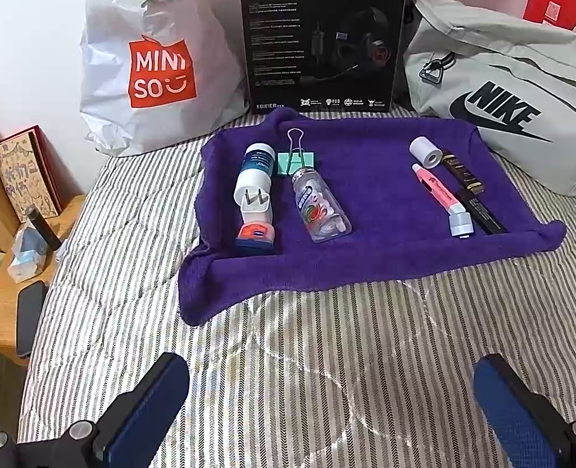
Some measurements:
I'd like the distance from the camera to the point at (486, 399). Use inches. Tell me briefly.
The point at (486, 399) has a depth from the camera of 3.4 in.
I'd like the distance from the camera to the point at (201, 291). Use inches. Tell me briefly.
The point at (201, 291) has a depth from the camera of 11.0 in.
I'd like the distance from the camera to the point at (447, 17). Use inches. Tell me briefly.
The point at (447, 17) has a depth from the camera of 13.5 in.
I'd like the distance from the camera to the point at (145, 192). Use inches. Tell me briefly.
The point at (145, 192) has a depth from the camera of 16.3 in.
